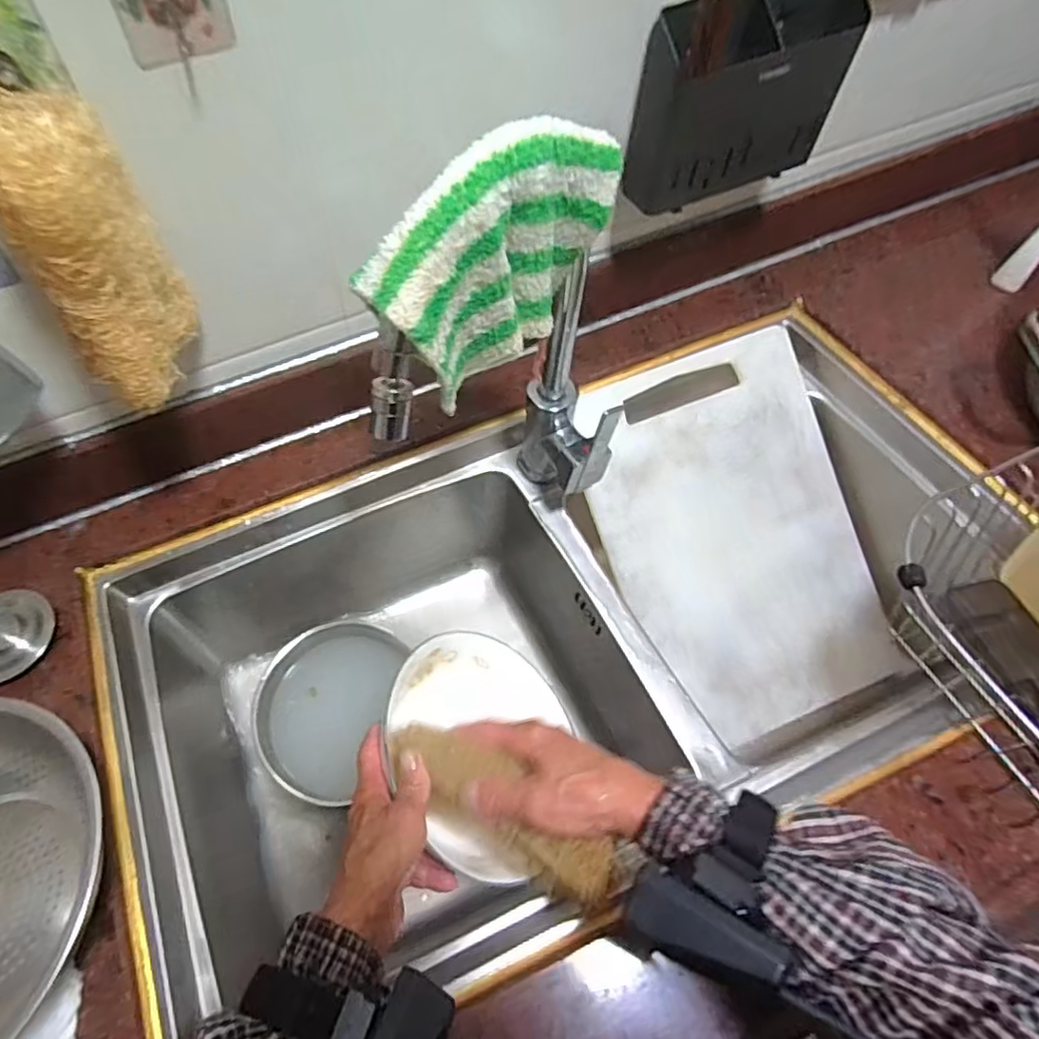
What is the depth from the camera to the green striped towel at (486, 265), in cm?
35.7
